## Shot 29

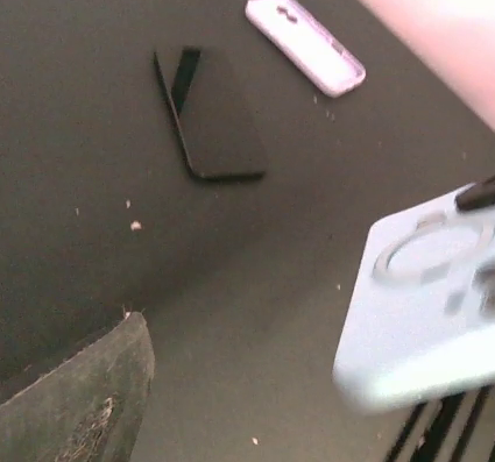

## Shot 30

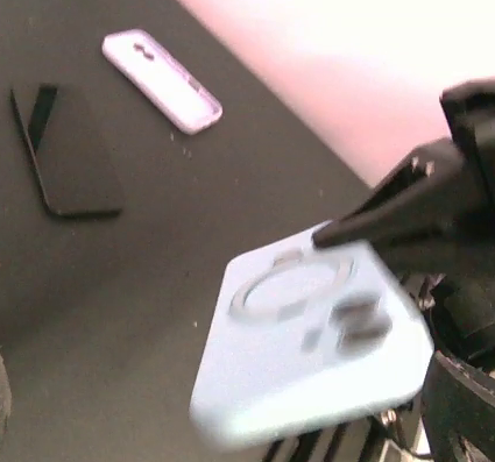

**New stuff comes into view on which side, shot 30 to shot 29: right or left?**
left

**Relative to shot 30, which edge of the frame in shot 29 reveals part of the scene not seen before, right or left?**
left

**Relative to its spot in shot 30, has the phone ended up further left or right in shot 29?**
right

